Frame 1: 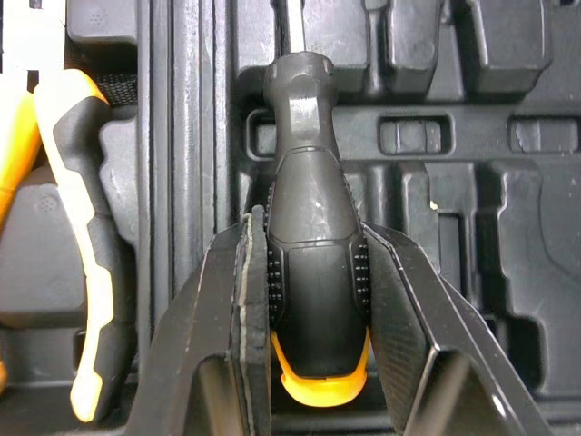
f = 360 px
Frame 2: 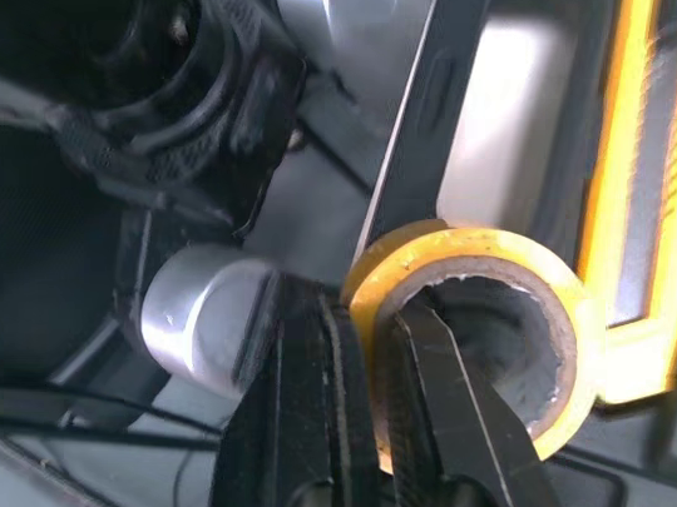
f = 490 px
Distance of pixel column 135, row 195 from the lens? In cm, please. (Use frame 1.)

Around 10.4 centimeters

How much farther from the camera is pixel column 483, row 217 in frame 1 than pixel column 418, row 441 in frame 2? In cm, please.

5.0 centimeters

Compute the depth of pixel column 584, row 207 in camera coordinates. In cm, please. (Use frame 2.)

Around 12.6 centimeters

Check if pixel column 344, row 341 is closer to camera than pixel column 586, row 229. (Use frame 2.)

Yes

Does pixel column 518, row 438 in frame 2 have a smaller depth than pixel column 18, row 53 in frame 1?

Yes

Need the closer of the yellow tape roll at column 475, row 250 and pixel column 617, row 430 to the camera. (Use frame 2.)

The yellow tape roll at column 475, row 250

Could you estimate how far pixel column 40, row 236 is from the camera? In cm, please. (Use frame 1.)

Around 10.8 centimeters

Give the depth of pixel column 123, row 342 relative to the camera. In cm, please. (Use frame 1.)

Around 10.3 centimeters

